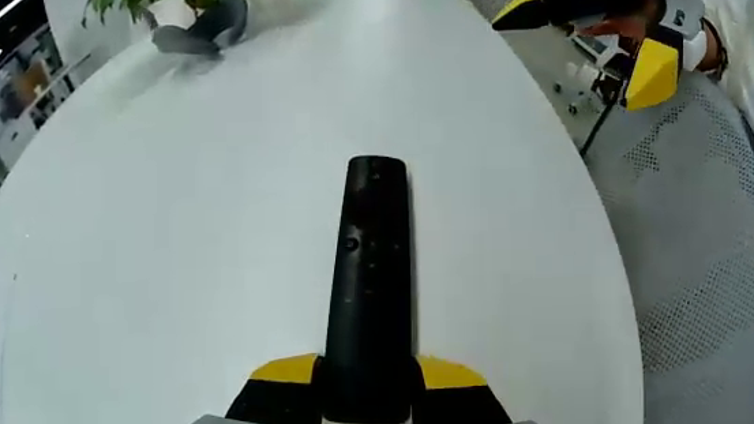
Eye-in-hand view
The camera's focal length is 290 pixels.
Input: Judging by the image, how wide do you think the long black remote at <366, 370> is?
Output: Probably around 3.6 cm.
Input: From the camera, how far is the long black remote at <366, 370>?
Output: 10.2 cm from the camera.
